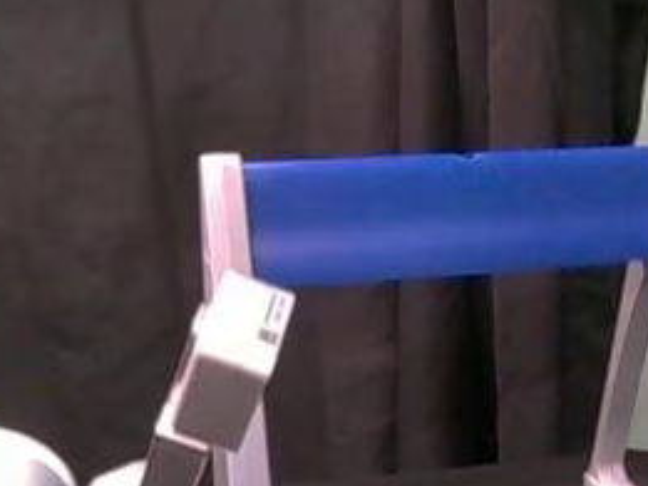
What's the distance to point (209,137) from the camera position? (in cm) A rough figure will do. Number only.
121
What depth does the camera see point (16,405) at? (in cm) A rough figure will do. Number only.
124
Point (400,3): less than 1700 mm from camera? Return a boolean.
true
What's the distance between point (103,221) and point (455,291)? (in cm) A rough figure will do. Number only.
45
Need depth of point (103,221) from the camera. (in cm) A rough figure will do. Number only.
121
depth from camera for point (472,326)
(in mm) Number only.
1056
